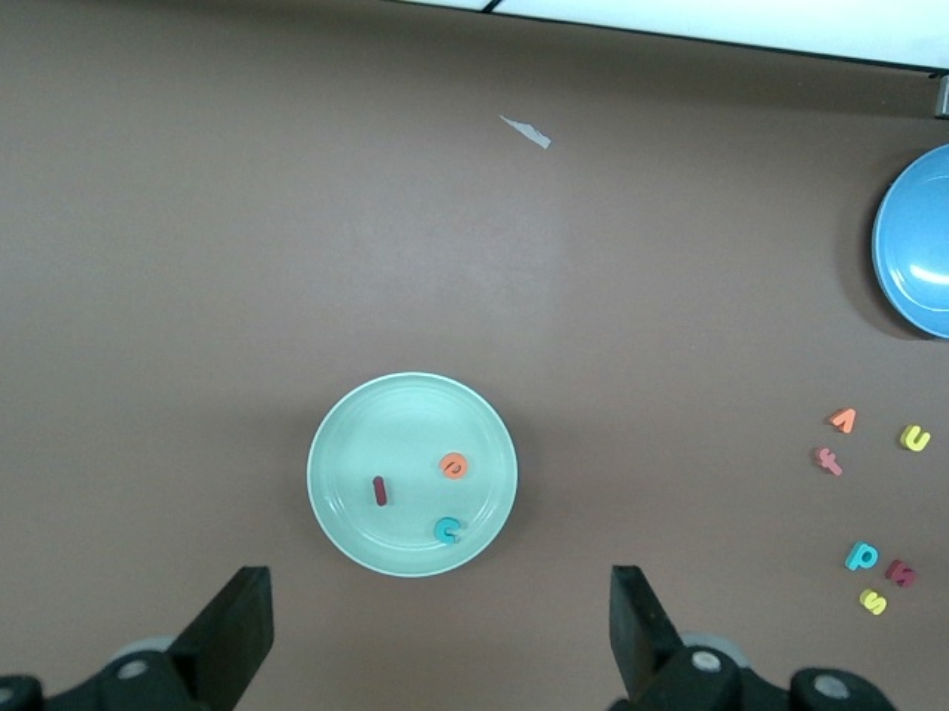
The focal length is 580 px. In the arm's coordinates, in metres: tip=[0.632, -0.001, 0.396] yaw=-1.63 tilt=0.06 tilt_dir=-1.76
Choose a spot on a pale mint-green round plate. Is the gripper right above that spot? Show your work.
Pale mint-green round plate: pixel (393, 428)
Spot straight below the gripper: (443, 388)
Offset right in the picture: about -0.050 m
Offset up in the picture: about -0.039 m
Picture right, in the arm's axes = (cos(yaw), sin(yaw)) = (cos(-1.63), sin(-1.63)) = (-0.059, -0.998)
Picture up, in the arm's axes = (-sin(yaw), cos(yaw)) = (0.998, -0.059)
Move = offset right * picture right + offset up * picture up = -0.050 * (-0.059, -0.998) + (-0.039) * (0.998, -0.059) = (-0.036, 0.052) m
Target = tip + move = (0.632, -0.001) + (-0.036, 0.052) = (0.596, 0.051) m
Distance to move = sqrt((-0.036)^2 + 0.052^2) = 0.063 m
Lined up (within 0.02 m)? 0.063 >= 0.02, so no
